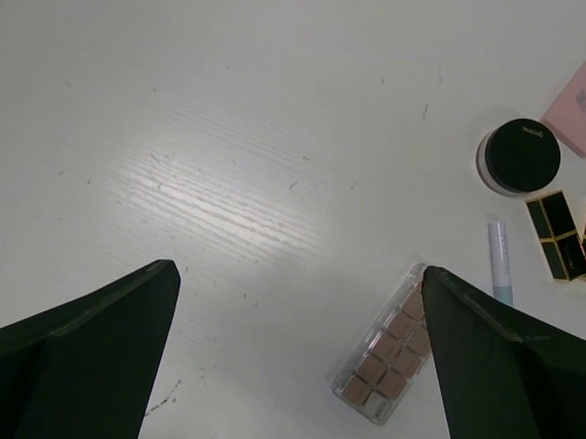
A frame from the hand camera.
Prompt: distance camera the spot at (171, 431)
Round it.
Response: 36 cm

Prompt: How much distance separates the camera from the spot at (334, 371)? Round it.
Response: 37 cm

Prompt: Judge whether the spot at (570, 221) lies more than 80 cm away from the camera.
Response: no

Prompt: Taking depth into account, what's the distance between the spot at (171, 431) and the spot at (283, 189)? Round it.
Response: 21 cm

